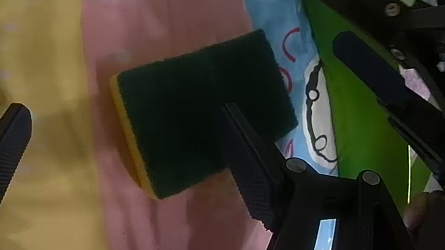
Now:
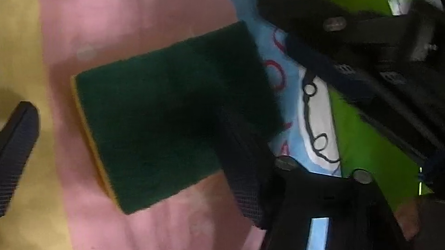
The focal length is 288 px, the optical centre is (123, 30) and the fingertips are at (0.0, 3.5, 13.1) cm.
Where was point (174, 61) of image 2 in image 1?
[202, 64]
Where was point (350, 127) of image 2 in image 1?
[347, 129]
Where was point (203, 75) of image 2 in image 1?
[226, 77]
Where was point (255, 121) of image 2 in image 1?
[265, 122]
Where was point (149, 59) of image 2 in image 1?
[180, 62]
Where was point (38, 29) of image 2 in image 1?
[79, 33]
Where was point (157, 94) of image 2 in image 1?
[187, 93]
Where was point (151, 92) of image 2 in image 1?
[181, 91]
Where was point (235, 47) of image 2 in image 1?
[254, 53]
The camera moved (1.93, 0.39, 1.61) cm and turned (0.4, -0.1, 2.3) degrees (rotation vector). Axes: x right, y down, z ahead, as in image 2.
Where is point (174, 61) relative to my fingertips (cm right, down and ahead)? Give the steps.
In image 1: (202, 64)
Lens distortion: too large to triangulate
Estimated depth: about 12.1 cm
Right of the camera = (x - centre x) * depth / focal length = (174 - 123) * 12.1 / 288 = 2.1 cm
Down from the camera = (y - centre y) * depth / focal length = (61 - 30) * 12.1 / 288 = 1.3 cm
Offset = (right, down, depth) - fingertips = (2.1, 1.3, 12.1) - (0.0, 3.5, 13.1) = (2.1, -2.2, -1.0) cm
Between the fingers? no
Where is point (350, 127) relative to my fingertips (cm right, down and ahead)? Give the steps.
In image 1: (347, 129)
Lens distortion: too large to triangulate
Estimated depth: about 15.5 cm
Right of the camera: about 16.8 cm
Down from the camera: about 7.2 cm
Offset = (right, down, depth) - fingertips = (16.8, 7.2, 15.5) - (0.0, 3.5, 13.1) = (16.8, 3.7, 2.4) cm
Between the fingers? no
